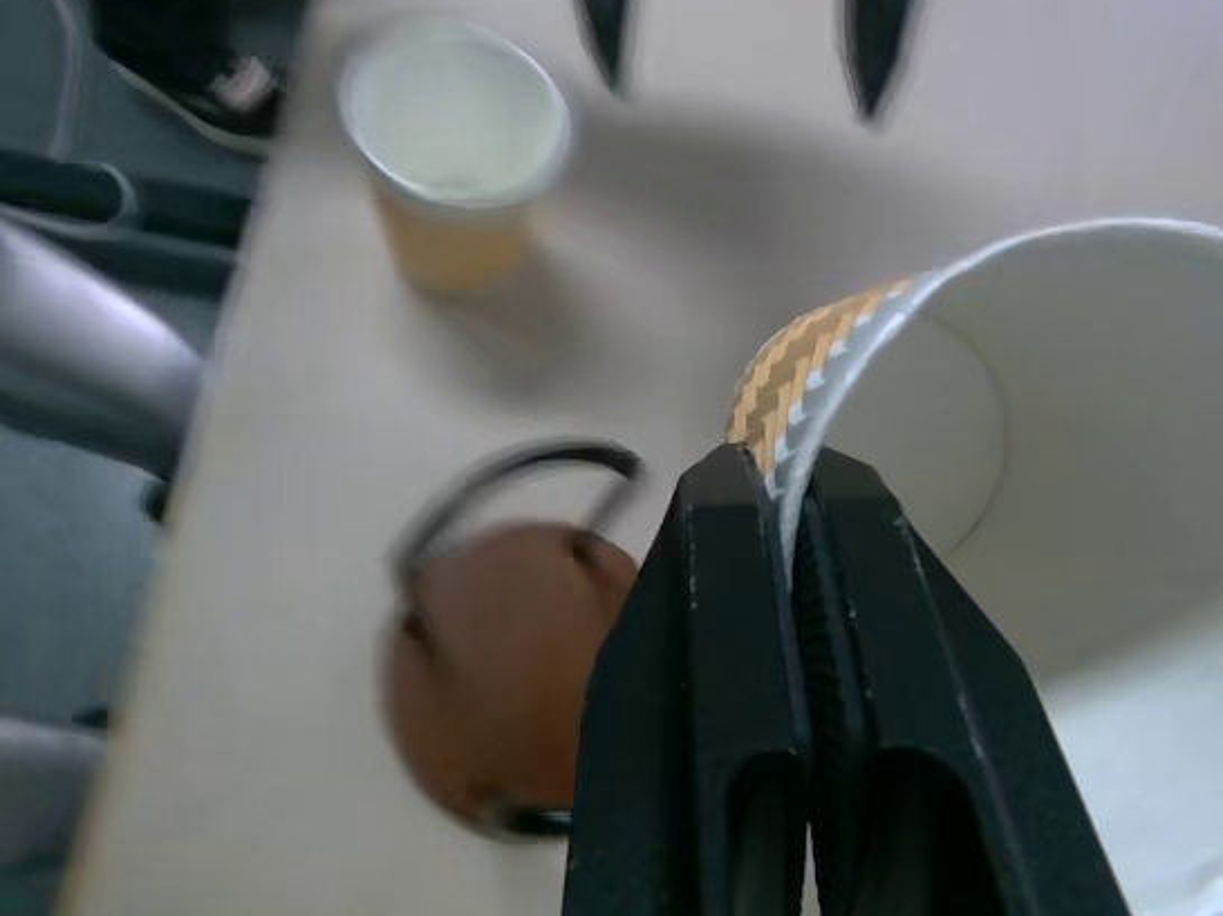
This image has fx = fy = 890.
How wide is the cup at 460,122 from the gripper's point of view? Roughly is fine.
About 68 mm
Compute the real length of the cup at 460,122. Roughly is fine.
About 102 mm
